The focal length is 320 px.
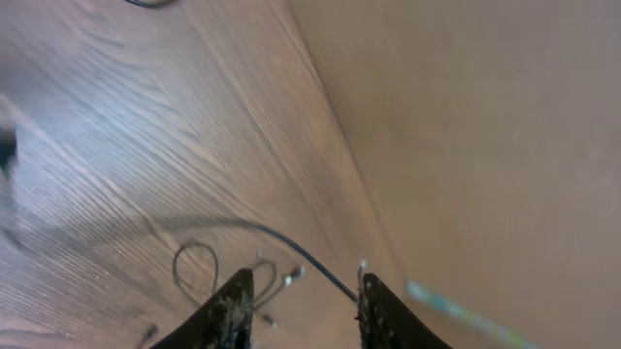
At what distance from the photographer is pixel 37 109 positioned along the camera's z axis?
1.040 ft

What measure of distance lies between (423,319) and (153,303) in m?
0.915

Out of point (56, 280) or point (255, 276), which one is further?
point (255, 276)

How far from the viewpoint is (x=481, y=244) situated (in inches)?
26.74

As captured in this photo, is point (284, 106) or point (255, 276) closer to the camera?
point (284, 106)

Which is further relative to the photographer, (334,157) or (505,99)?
(334,157)

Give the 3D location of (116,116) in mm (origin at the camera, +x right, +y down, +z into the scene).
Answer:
(-229, -69, 369)

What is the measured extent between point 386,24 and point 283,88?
0.194 metres

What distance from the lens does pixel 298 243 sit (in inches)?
25.71

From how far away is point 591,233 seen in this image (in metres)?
0.482

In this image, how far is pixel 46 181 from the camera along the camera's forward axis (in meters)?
0.334

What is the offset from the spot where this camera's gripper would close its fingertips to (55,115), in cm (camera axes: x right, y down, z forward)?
(-26.8, -9.6, 23.3)

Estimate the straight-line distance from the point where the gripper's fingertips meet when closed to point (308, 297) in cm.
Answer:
66.5

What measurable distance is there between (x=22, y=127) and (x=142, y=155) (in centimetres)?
11.6

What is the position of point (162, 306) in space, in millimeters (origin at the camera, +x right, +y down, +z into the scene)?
(-220, 195, 463)

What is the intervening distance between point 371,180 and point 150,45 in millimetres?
542

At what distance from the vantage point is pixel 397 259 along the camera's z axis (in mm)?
1018

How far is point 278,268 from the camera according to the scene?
627 millimetres

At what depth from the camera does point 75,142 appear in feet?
1.132

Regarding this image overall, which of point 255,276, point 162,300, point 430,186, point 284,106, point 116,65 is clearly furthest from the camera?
point 430,186

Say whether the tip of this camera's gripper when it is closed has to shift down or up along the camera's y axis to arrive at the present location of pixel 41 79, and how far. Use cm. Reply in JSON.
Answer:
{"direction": "up", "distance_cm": 13.0}

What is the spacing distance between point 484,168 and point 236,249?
1.440 ft

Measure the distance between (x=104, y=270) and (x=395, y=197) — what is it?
58.7 cm

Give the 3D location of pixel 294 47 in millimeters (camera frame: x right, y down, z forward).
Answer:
(-29, -218, 536)

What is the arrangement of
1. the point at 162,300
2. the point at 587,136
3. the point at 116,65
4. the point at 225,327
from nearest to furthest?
the point at 225,327 < the point at 116,65 < the point at 587,136 < the point at 162,300

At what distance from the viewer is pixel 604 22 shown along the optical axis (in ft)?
0.983

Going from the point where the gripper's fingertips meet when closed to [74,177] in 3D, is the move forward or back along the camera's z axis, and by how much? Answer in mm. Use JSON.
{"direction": "forward", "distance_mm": 257}
